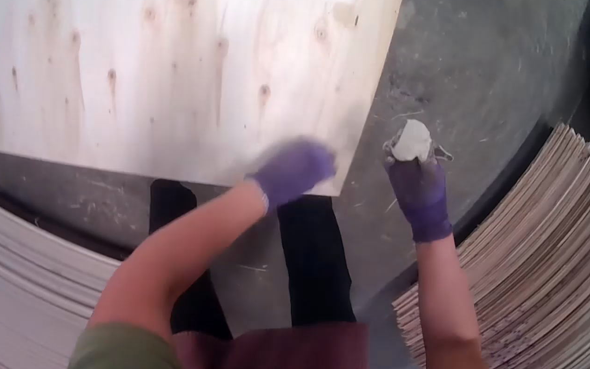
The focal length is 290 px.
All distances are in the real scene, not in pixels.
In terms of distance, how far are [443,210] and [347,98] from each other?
0.753 feet

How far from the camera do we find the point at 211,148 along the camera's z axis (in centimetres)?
46.6

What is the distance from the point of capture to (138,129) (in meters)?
0.420

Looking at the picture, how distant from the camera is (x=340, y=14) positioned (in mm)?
353

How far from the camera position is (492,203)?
1208 mm

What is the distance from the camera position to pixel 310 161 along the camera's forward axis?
440 mm

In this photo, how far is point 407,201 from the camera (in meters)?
0.382

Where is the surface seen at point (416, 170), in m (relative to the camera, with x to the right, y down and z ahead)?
(0.163, -0.015, 0.360)

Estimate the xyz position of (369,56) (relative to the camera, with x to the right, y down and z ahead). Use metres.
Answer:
(0.118, -0.194, 0.399)

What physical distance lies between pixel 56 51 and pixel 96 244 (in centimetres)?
99.2

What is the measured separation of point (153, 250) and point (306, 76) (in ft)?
1.049

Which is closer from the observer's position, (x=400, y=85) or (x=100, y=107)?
(x=100, y=107)

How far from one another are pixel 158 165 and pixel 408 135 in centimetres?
41.3

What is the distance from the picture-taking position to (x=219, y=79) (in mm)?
392

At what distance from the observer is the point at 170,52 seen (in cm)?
35.5

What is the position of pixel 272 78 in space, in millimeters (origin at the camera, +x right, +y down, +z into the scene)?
(-33, -158, 405)

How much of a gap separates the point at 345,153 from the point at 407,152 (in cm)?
18.0

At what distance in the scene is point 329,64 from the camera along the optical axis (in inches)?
15.86

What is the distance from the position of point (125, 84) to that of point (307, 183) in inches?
13.08
